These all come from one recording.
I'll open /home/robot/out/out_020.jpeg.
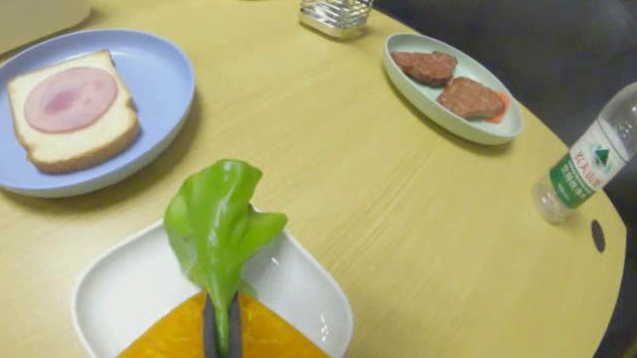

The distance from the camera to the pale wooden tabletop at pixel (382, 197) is 274 mm.
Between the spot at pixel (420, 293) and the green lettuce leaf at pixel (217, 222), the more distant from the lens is the spot at pixel (420, 293).
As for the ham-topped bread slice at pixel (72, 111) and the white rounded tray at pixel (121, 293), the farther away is the ham-topped bread slice.
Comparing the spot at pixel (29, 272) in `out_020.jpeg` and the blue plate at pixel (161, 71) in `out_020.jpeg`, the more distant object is the blue plate at pixel (161, 71) in `out_020.jpeg`.
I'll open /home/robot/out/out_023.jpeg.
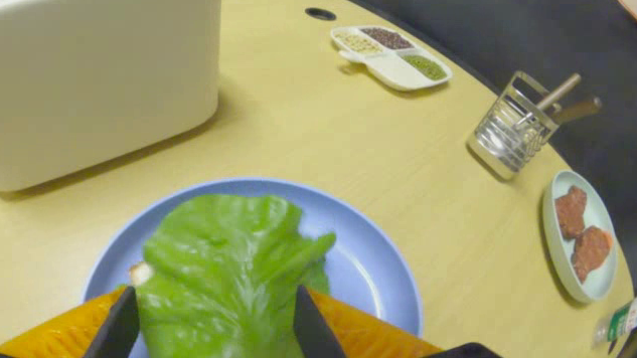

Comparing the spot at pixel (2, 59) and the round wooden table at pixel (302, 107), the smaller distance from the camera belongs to the spot at pixel (2, 59).
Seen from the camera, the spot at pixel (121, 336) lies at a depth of 101 mm.
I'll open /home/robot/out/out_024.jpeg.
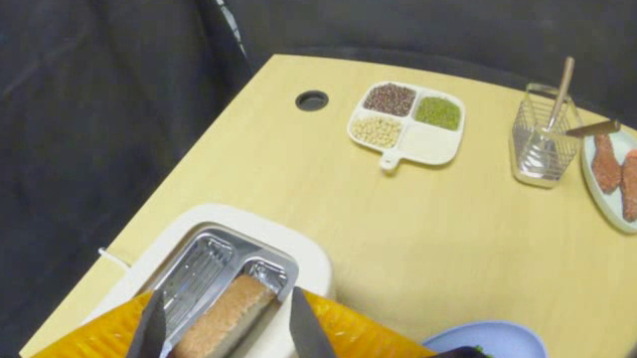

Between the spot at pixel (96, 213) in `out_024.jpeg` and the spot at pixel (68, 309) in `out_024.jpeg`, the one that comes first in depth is the spot at pixel (68, 309) in `out_024.jpeg`.
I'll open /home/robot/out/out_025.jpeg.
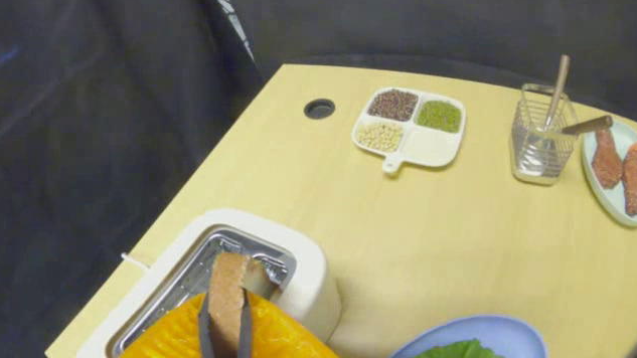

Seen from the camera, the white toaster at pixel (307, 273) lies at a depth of 192 mm.
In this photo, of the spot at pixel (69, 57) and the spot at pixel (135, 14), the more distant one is the spot at pixel (135, 14).
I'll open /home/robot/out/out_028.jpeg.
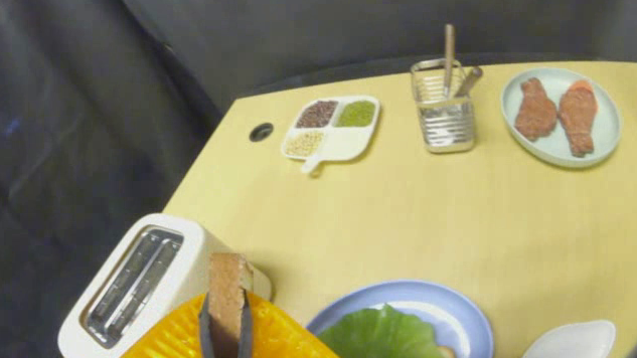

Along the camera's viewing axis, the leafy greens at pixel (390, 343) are 278 mm out.
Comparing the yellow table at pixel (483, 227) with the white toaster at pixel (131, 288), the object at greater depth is the yellow table.
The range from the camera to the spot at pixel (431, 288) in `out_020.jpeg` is 237 mm.
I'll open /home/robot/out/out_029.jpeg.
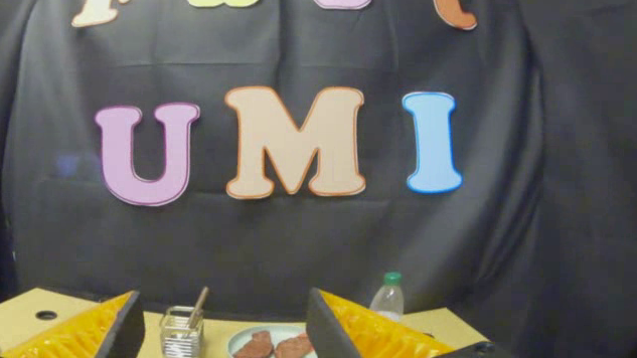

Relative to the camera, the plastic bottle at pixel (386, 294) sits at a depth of 563 mm.
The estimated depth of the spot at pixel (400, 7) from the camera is 934 mm.
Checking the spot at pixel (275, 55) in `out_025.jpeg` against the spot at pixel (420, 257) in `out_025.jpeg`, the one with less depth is the spot at pixel (420, 257) in `out_025.jpeg`.
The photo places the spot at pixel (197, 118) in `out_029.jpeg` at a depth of 789 mm.
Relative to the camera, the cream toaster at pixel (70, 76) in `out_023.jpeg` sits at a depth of 146 mm.
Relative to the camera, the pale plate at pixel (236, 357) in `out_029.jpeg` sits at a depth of 525 mm.
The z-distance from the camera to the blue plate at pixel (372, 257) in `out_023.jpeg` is 224 mm.
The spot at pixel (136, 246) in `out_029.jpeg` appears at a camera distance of 754 mm.
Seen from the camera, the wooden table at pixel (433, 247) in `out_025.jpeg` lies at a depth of 368 mm.
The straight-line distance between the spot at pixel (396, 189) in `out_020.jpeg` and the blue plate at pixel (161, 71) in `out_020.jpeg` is 243 mm.
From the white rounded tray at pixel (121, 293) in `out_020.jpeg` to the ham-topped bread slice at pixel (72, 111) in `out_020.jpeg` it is 162 mm.
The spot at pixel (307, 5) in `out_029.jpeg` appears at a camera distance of 869 mm.
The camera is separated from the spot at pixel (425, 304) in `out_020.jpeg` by 227 mm.
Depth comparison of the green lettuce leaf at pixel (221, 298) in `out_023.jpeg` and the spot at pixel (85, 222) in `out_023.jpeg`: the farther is the spot at pixel (85, 222) in `out_023.jpeg`.
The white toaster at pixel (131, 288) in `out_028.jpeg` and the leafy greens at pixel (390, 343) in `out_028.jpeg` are 252 mm apart.
